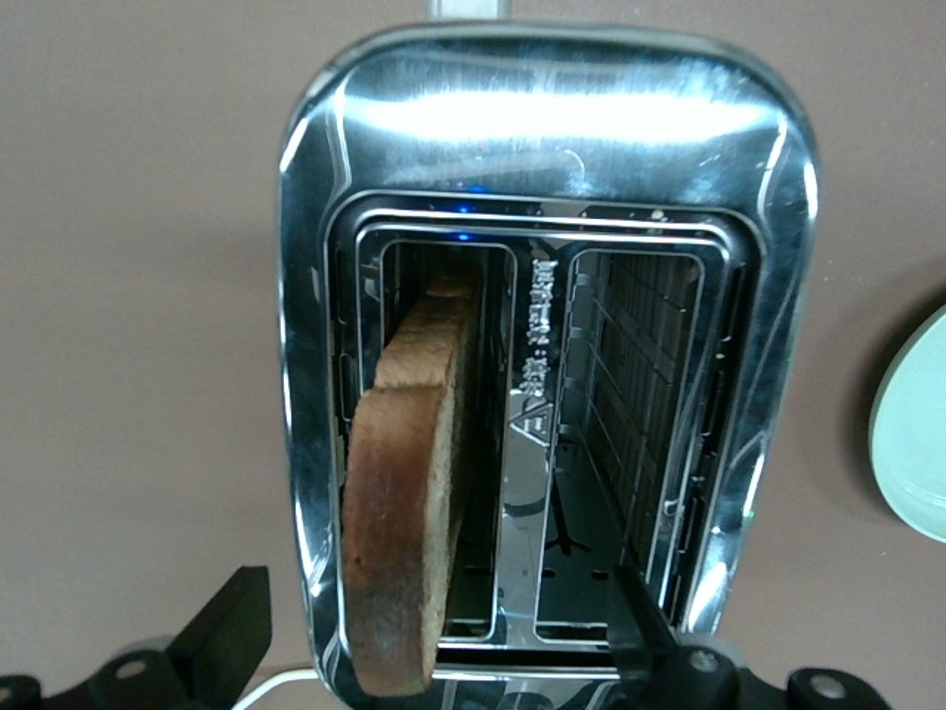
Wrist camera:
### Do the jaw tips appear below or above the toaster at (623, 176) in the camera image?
below

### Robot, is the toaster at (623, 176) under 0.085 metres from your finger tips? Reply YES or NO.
NO

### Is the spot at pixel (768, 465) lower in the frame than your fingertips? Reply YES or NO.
NO

